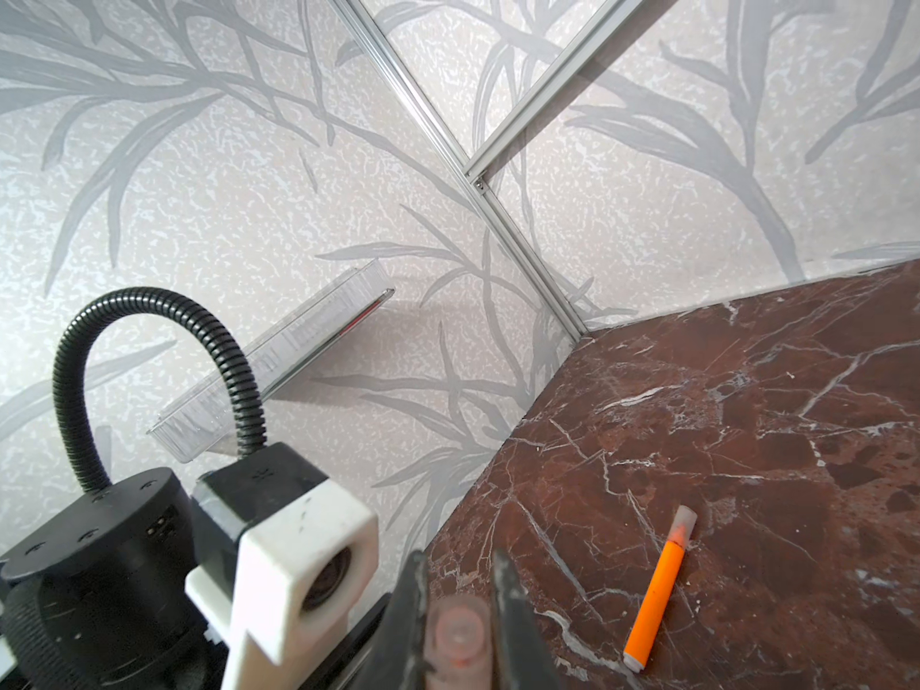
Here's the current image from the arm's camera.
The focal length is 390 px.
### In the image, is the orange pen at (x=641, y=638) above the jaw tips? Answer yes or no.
No

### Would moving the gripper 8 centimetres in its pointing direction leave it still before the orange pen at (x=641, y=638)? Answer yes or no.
Yes

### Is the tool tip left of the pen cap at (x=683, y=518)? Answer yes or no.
Yes

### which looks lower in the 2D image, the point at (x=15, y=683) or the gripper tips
The point at (x=15, y=683)

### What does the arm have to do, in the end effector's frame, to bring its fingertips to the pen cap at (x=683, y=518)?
Right: 21.1 centimetres, then down: 19.7 centimetres, then forward: 18.3 centimetres

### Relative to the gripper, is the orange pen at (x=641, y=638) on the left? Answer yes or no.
No

